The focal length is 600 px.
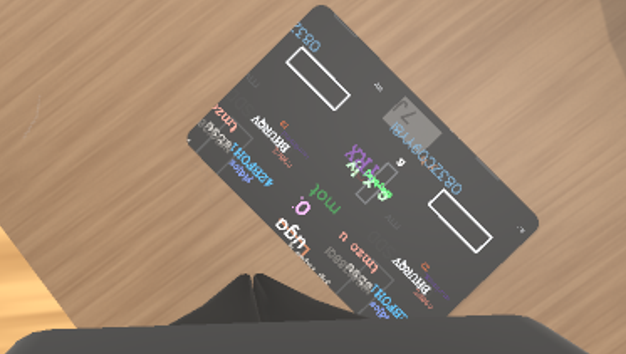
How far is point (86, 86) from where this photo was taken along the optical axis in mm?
158

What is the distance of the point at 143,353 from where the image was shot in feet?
0.272

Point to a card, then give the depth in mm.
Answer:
[361, 175], 170 mm

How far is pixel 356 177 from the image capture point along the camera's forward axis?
170mm

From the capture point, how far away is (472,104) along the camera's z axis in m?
0.172
